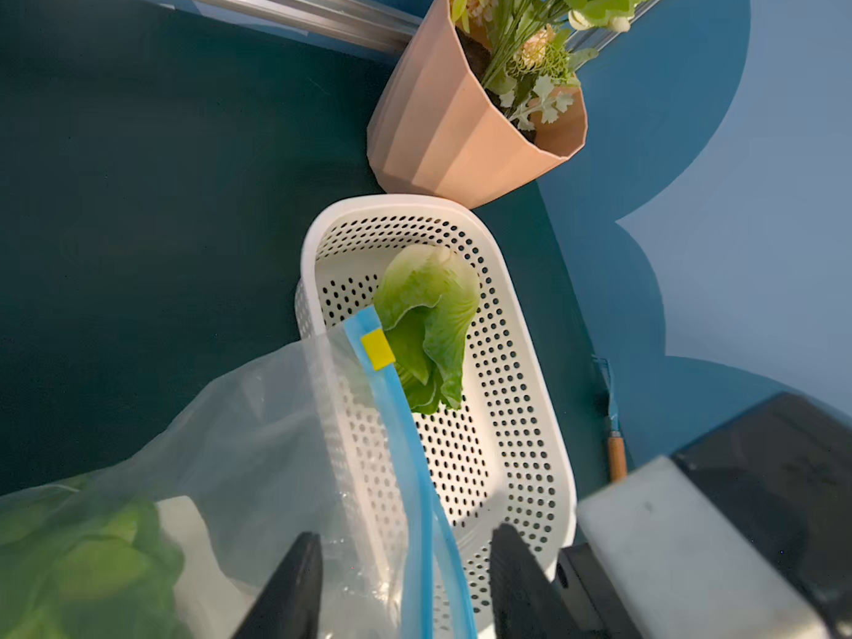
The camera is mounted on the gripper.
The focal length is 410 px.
**Question:** how far do the fingers have to go forward to get to the cabbage @ [427, 293]
(Unit: metres)
**Answer:** about 0.252 m

**Question:** What's the forward offset of the basket @ [501, 473] from the fingertips along the tool axis, in metres?
**Answer:** about 0.271 m

**Question:** From the wrist camera view, is the cabbage @ [427, 293] on the gripper's left side? Return a boolean.
**Answer:** false

**Question:** Determine if the basket @ [501, 473] is positioned left of the end effector. Return a boolean.
**Answer:** false

